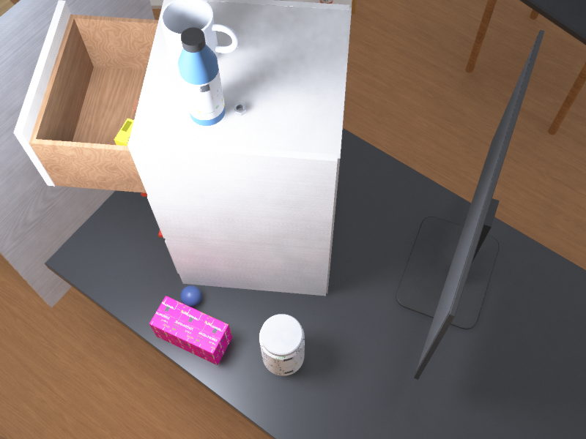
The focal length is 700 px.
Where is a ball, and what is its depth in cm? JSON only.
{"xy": [190, 295], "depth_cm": 138.6}
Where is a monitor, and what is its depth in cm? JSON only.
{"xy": [444, 238], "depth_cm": 147.2}
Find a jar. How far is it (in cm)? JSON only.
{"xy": [282, 344], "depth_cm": 123.7}
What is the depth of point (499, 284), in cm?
143.4
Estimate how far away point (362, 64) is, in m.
2.603
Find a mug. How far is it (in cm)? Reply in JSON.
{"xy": [190, 17], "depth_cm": 104.1}
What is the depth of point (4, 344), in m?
2.119
